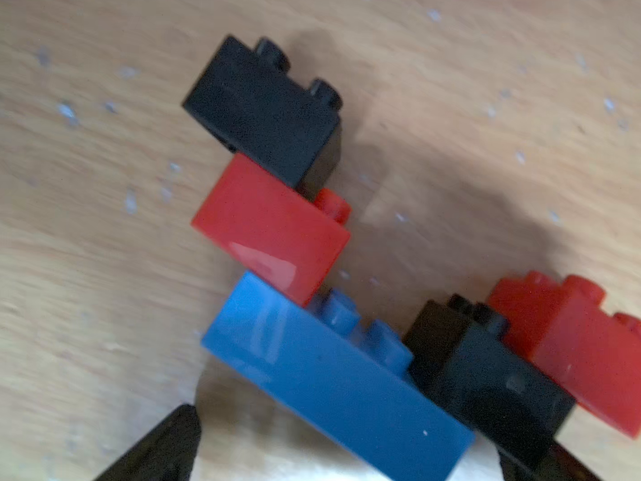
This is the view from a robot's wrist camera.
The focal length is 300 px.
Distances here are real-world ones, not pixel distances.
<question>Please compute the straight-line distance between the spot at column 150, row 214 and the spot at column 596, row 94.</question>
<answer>Close to 153 mm.</answer>
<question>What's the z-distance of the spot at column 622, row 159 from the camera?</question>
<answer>It's 97 mm away.</answer>
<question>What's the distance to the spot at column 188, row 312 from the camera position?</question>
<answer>That's 101 mm.</answer>
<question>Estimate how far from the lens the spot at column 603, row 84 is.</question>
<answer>It's about 97 mm away.</answer>
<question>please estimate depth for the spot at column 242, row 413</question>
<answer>It's about 100 mm away.</answer>
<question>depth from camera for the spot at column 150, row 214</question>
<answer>Roughly 102 mm from the viewpoint.</answer>
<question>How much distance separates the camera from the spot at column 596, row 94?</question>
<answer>The depth is 97 mm.</answer>
